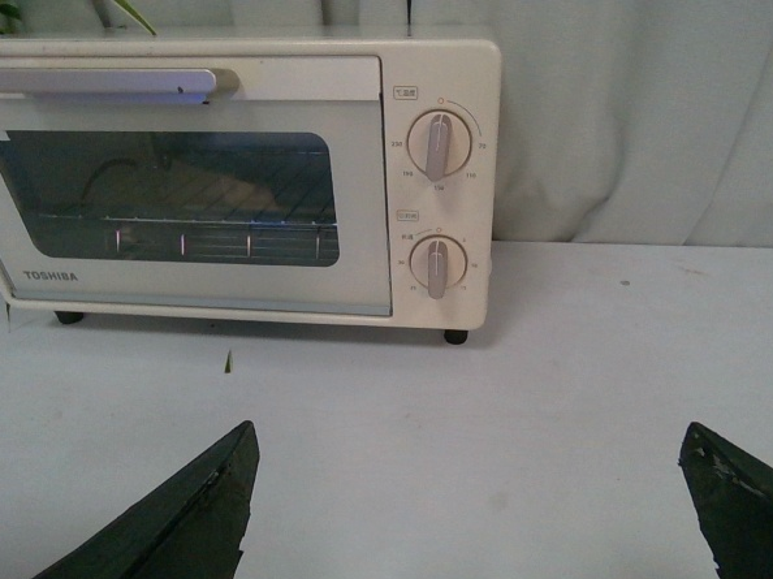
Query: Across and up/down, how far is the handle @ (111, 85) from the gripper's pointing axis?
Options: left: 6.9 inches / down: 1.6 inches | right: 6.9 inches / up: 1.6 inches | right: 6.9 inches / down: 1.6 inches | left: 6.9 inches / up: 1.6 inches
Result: left: 6.9 inches / up: 1.6 inches
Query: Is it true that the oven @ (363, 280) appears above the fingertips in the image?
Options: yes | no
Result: yes
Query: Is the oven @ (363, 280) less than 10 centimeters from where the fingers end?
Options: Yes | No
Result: No
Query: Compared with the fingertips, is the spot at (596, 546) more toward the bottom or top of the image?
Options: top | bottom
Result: bottom
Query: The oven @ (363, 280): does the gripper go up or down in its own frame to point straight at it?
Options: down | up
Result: down
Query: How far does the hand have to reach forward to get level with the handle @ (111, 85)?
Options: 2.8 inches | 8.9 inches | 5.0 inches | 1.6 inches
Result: 8.9 inches
